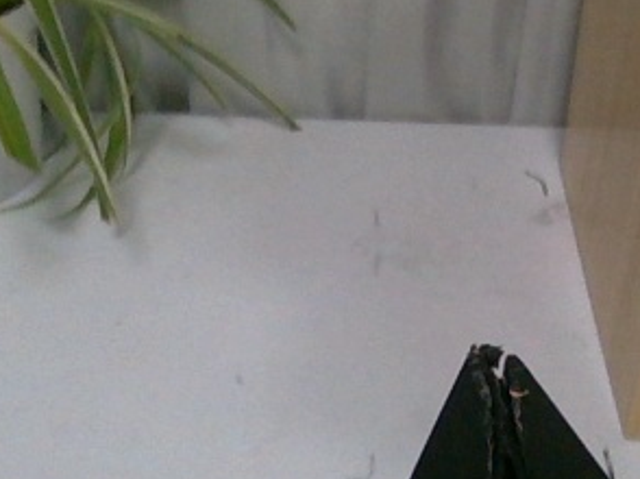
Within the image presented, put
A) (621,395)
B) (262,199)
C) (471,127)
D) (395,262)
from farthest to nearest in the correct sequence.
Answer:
(471,127) → (262,199) → (395,262) → (621,395)

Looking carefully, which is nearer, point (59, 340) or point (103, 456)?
point (103, 456)

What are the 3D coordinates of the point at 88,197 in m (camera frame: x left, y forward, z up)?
(0.156, 0.607, 0.030)

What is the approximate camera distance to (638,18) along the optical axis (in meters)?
0.413

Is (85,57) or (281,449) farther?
(85,57)

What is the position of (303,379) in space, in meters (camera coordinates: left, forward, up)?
(0.008, 0.473, -0.074)

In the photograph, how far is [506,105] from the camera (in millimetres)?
681

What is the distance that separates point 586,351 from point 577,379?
24 millimetres

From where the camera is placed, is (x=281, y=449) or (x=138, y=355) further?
(x=138, y=355)

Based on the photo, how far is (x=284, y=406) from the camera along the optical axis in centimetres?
45.7

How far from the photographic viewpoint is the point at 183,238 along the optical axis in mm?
576

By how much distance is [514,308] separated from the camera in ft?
1.697

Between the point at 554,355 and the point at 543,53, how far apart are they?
0.261 m

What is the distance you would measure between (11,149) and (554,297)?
0.325 m

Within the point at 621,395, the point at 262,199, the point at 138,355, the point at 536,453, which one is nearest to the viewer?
the point at 536,453

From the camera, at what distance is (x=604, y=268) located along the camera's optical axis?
48.0 cm

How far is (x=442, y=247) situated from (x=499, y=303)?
64 millimetres

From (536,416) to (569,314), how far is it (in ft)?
1.457

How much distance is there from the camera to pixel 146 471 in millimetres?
426

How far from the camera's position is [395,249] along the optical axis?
566mm

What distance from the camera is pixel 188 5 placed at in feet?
2.138

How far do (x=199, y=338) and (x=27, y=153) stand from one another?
142 millimetres

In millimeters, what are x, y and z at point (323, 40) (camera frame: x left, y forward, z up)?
(-3, 663, 154)
